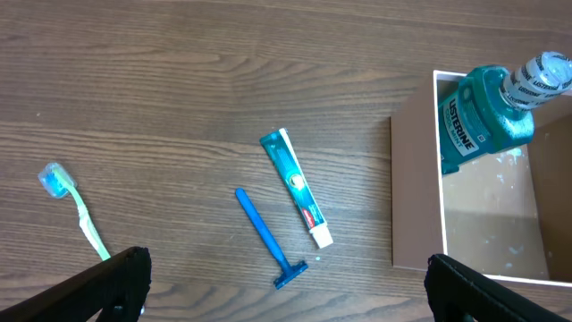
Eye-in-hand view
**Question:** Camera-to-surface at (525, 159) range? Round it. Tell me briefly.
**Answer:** Close to 37 cm.

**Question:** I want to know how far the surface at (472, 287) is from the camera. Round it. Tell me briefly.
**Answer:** Somewhere near 7 cm.

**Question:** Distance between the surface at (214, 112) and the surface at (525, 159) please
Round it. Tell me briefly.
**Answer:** Somewhere around 40 cm.

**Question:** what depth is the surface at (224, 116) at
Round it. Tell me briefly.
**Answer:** Roughly 36 cm.

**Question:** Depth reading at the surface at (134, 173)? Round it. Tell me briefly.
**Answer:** 33 cm, roughly.

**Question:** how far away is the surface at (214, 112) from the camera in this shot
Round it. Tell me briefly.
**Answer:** I'd say 36 cm.

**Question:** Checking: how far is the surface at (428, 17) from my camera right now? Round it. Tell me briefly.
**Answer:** The camera is 42 cm from the surface at (428, 17).

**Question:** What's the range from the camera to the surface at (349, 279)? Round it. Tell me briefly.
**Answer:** Maybe 31 cm.

